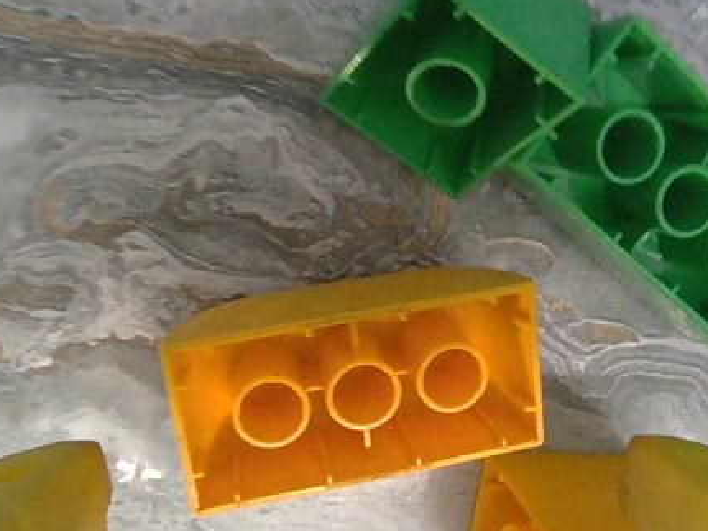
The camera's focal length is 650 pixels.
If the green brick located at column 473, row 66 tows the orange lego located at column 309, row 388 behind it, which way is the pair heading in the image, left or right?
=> Right
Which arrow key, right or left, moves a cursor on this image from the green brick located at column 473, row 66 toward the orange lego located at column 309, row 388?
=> Left
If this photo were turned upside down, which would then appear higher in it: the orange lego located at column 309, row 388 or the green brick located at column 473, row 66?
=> The orange lego
